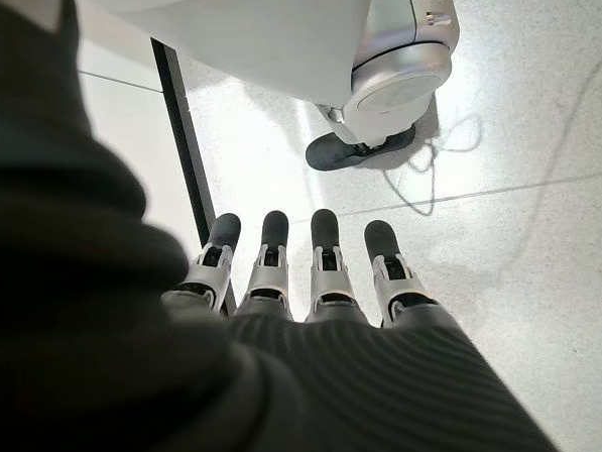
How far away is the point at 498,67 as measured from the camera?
472 millimetres

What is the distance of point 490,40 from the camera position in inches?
18.38

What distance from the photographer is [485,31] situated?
46.6cm

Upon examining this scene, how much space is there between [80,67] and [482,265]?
0.699 m

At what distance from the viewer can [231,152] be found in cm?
61.5

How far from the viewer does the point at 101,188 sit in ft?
0.220

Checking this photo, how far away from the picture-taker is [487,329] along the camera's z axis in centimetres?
54.5

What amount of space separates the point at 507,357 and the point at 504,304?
3.78 inches

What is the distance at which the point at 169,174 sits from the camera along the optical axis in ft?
1.738

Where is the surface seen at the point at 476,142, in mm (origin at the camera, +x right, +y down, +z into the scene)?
(277, -132, 502)

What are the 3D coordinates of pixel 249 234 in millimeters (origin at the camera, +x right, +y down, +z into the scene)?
(-111, 18, 635)

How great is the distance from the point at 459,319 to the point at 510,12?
1.590 feet

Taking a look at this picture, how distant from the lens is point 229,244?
121 millimetres

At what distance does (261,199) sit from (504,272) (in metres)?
0.444

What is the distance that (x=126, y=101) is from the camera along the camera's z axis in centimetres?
46.8

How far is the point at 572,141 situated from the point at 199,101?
2.106 ft

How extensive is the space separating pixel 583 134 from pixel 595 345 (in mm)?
324

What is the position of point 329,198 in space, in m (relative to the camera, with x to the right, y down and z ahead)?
(0.053, -0.053, 0.579)

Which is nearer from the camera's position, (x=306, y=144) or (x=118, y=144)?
(x=118, y=144)
